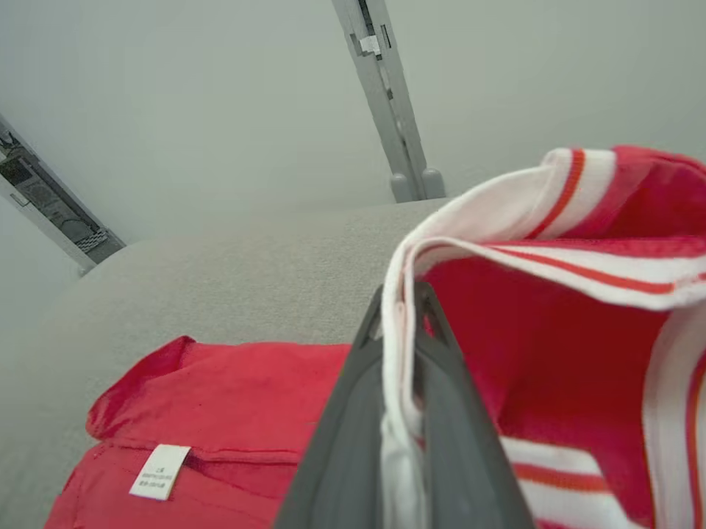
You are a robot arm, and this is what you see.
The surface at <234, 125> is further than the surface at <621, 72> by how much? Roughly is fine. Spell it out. twenty-nine centimetres
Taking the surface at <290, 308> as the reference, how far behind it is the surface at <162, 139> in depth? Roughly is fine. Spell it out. fifty-five centimetres
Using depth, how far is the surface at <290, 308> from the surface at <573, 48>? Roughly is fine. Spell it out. fifty-six centimetres
